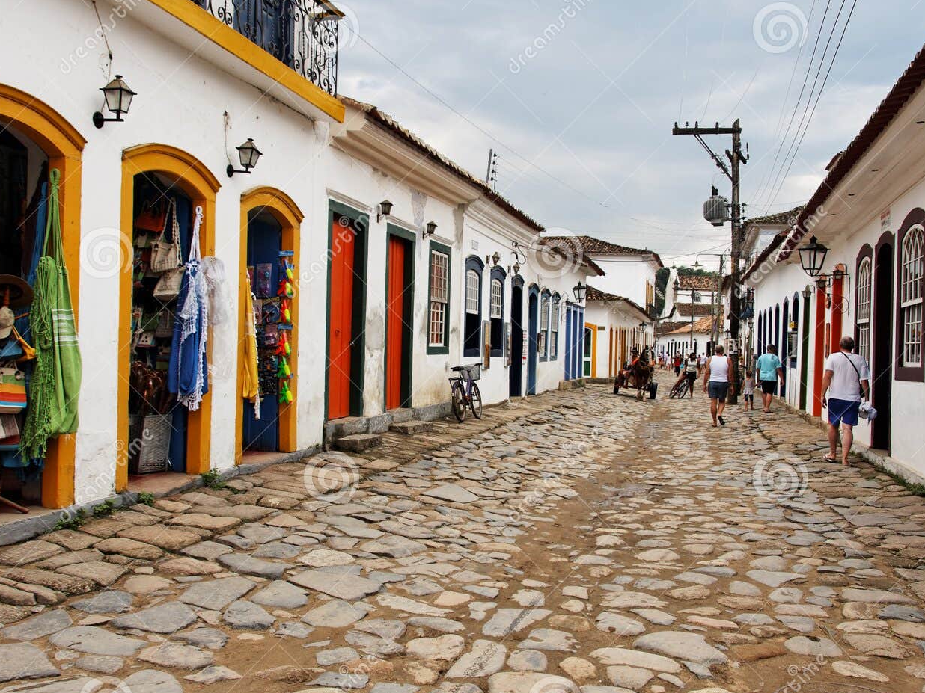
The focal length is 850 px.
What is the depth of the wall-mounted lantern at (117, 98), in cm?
592.2
